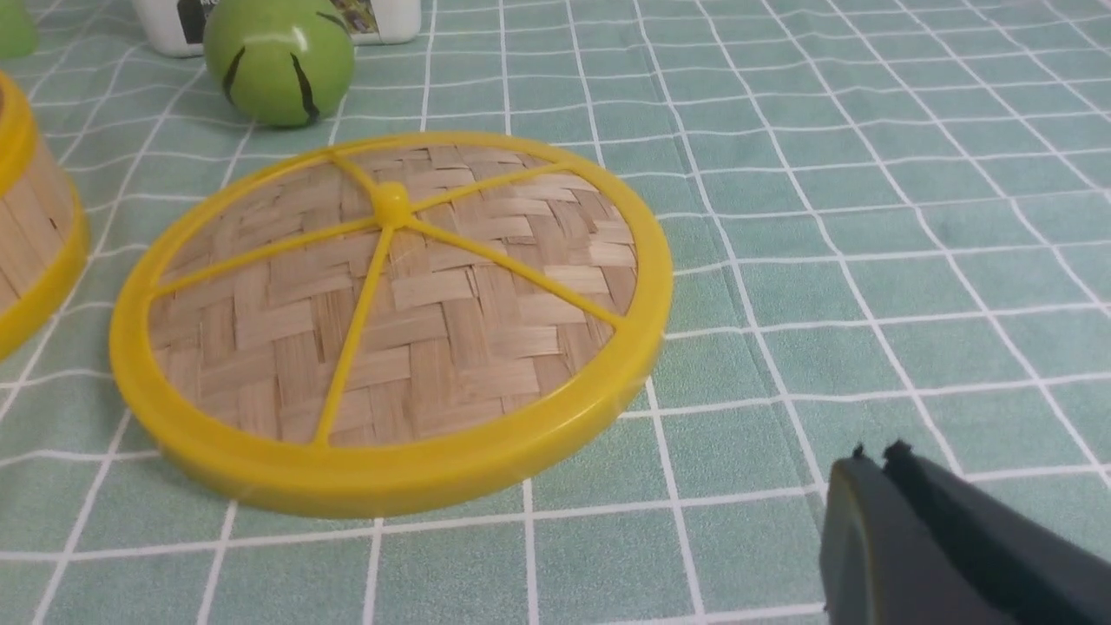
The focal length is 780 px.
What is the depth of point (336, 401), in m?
0.253
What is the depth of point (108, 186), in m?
0.403
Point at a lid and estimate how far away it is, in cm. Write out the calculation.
Pixel: (391, 321)
Endpoints: (118, 384), (671, 266)
Size in pixels = sqrt((671 - 118)**2 + (384 - 266)**2) = 565 px
Real size ~ 20.1 cm
Depth = focal length * real size / size in pixels = 780 * 20.1 / 565 = 27.7 cm
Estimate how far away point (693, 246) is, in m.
0.348
